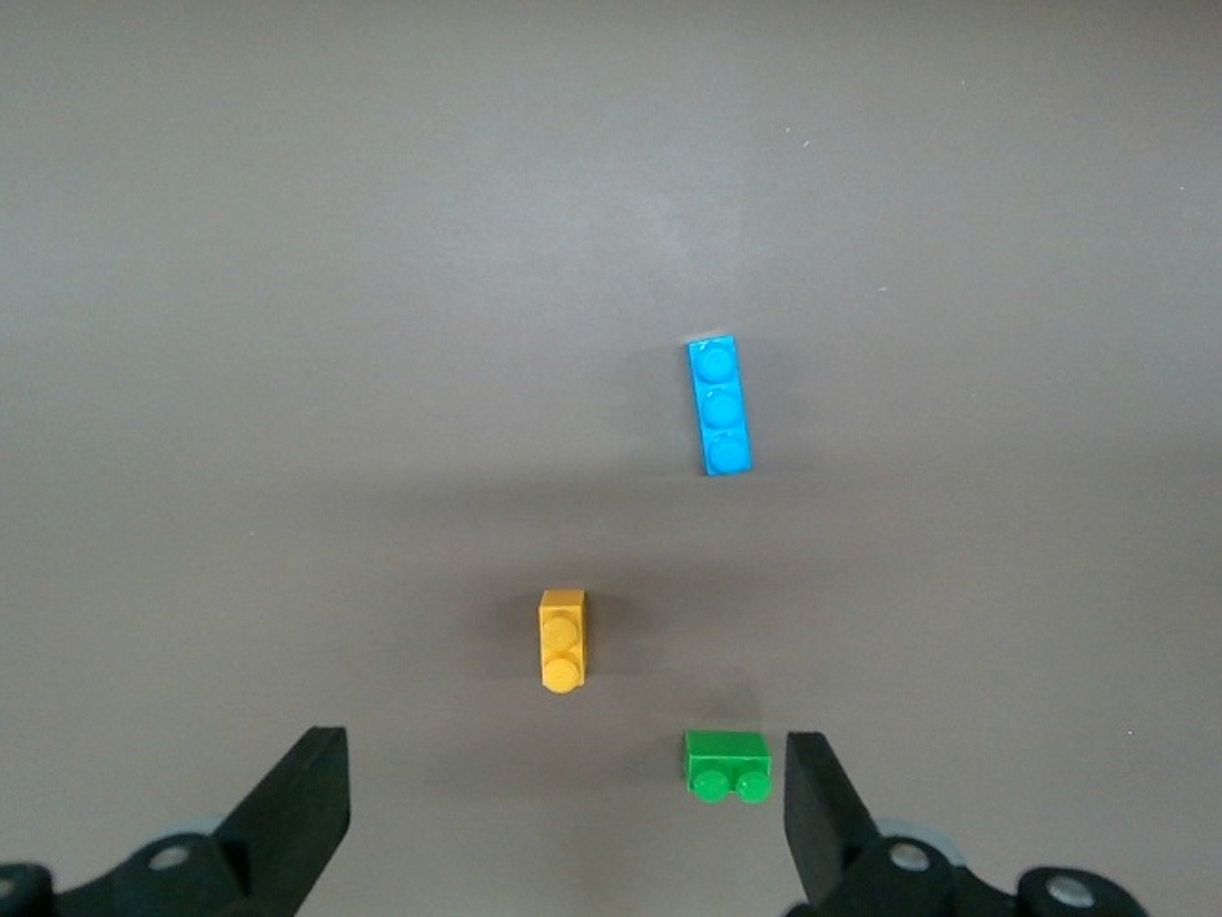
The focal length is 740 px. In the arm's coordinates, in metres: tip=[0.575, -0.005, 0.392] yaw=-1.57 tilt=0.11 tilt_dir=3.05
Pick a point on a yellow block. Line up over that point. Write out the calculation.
Yellow block: at (562, 610)
Where the gripper would land: (608, 444)
Gap right in the picture ≈ -0.035 m
Gap up in the picture ≈ -0.116 m
Picture right, in the arm's axes = (cos(yaw), sin(yaw)) = (cos(-1.57), sin(-1.57)) = (0.001, -1.000)
Picture up, in the arm's axes = (-sin(yaw), cos(yaw)) = (1.000, 0.001)
Move = gap right × picture right + gap up × picture up = -0.035 × (0.001, -1.000) + (-0.116) × (1.000, 0.001) = (-0.116, 0.035) m
Goal = tip + move = (0.575, -0.005) + (-0.116, 0.035) = (0.459, 0.030) m
Distance to move = √((-0.116)² + 0.035²) = 0.121 m
Lined up already (within 0.02 m)? 0.121 ≥ 0.02, so no
